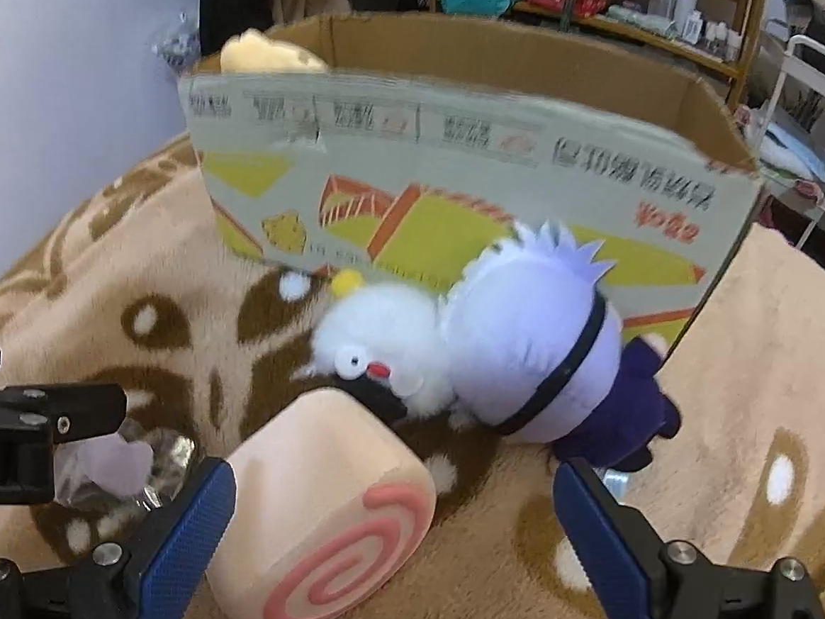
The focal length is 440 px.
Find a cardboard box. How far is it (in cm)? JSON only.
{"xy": [468, 184], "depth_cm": 14.8}
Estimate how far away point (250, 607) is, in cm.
10.5
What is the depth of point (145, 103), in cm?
88.9
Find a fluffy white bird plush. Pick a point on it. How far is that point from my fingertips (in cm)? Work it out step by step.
Where the fingertips would meet: pixel (397, 463), depth ~ 12.9 cm
Fluffy white bird plush: pixel (389, 339), depth ~ 16.4 cm
Ahead = object depth - fingertip depth = 16.4 - 12.9 = 3.5 cm
Right of the fingertips ~ -0.3 cm
Down from the fingertips ~ -3.8 cm
Straight-line distance = sqrt(ahead**2 + right**2 + down**2) = sqrt(3.5**2 + (-0.3)**2 + (-3.8)**2) = 5.2 cm
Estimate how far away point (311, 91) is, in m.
0.139
